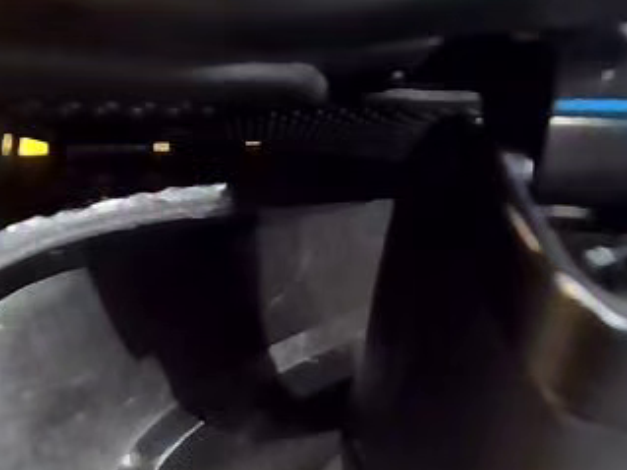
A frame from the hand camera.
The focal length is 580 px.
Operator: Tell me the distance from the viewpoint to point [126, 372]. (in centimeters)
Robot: around 10.2 cm
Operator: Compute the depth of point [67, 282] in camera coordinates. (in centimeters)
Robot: around 9.4 cm
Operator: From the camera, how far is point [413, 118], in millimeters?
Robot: around 74 mm
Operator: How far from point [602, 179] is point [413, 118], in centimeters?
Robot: around 2.4 cm
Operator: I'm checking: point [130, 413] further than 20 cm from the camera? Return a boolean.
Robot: false
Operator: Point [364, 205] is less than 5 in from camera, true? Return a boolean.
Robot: true
